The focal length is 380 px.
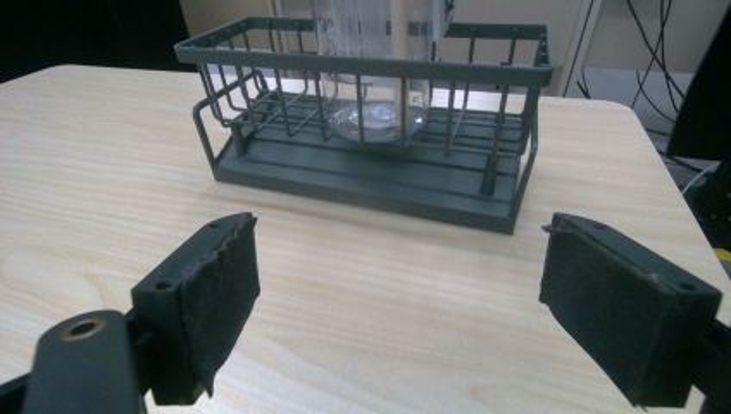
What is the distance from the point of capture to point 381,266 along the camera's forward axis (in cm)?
22.5

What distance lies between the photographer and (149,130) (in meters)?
0.387

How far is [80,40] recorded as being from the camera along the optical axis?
1193 mm

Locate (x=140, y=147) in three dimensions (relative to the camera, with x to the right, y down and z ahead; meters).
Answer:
(-0.216, -0.057, 0.359)

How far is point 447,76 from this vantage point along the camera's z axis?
0.196m

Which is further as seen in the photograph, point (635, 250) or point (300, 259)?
point (300, 259)

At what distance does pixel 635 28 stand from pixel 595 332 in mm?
1591

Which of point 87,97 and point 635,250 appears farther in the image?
point 87,97

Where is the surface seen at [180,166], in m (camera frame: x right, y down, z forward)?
(-0.162, -0.035, 0.327)

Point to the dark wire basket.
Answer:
(371, 121)

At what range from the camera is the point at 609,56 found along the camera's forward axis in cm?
133.6

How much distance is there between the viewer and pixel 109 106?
0.445 metres

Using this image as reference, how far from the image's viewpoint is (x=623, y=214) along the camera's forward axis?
251 millimetres

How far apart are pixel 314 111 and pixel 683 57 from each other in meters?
1.519

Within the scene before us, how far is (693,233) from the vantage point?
23.5 cm

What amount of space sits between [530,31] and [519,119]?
5.7cm

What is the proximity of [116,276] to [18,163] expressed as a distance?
0.736 feet

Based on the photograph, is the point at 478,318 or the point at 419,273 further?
the point at 419,273
